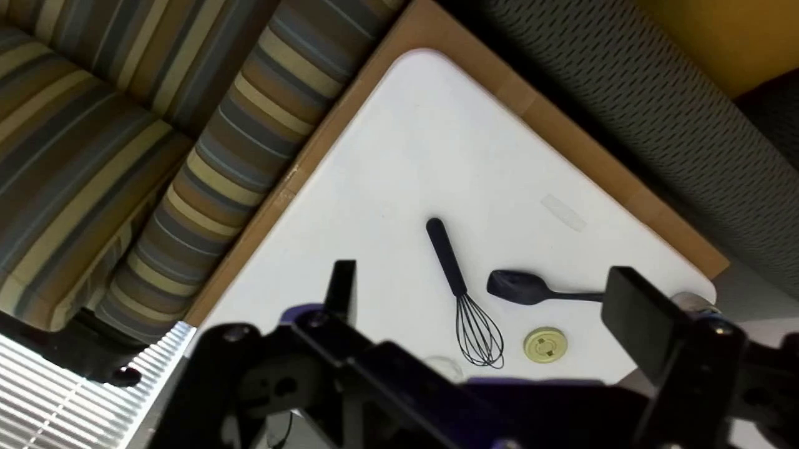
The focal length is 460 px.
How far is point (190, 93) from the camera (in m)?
0.807
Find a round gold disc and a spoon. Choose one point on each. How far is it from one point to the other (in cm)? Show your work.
Round gold disc: at (545, 345), depth ≈ 71.6 cm
Spoon: at (524, 287), depth ≈ 65.6 cm
Gap across the image ≈ 11.0 cm
Depth gap = 71.6 − 65.6 = 6.0 cm
Total distance = √(gap across the image² + depth gap²) = √(11.0² + 6.0²) = 12.5 cm
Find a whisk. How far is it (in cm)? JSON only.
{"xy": [461, 293], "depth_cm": 66.3}
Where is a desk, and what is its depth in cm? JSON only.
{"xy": [386, 249], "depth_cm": 65.6}
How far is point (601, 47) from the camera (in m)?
0.579
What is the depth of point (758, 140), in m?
0.624
